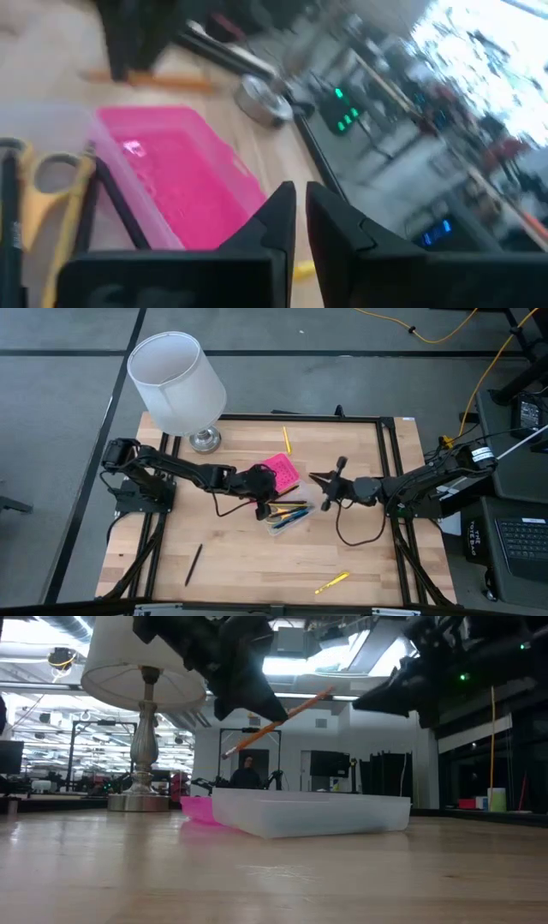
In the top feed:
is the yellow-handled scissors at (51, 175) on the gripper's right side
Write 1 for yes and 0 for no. 0
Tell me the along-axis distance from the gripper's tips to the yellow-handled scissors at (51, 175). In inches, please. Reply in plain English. The remaining forward travel before the fingers are even with the yellow-handled scissors at (51, 175) is 4 in.
